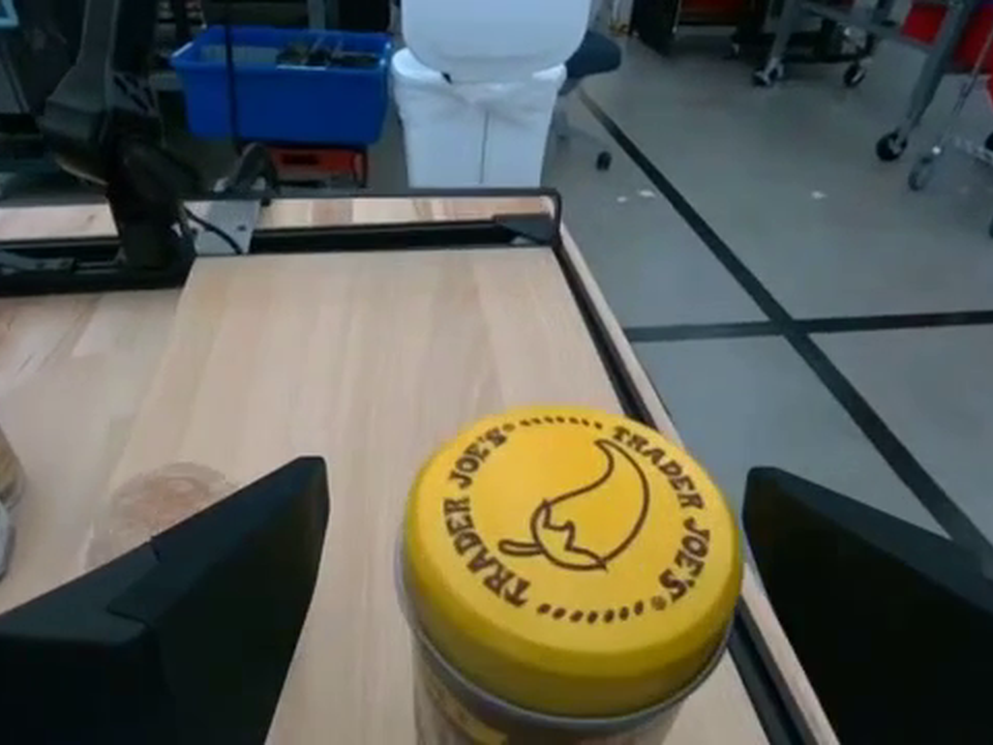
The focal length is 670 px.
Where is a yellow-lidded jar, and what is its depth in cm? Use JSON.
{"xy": [572, 541], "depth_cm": 8.8}
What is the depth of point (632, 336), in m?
1.824
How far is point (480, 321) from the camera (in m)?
0.322
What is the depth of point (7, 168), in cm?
230.1
